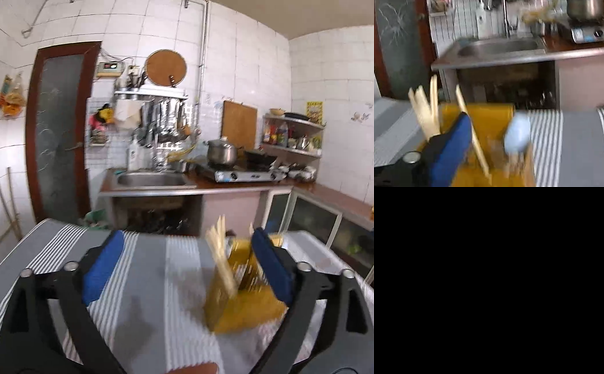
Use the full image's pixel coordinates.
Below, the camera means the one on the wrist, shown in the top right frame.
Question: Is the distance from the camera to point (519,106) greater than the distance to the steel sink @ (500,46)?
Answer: yes

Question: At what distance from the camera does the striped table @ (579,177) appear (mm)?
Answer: 339mm.

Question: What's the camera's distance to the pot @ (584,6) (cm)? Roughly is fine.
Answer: The depth is 104cm.

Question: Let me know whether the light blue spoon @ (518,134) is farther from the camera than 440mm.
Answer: no

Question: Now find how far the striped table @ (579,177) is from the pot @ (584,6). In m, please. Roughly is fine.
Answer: Approximately 1.00m.

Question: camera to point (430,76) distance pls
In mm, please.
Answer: 1712mm or so.

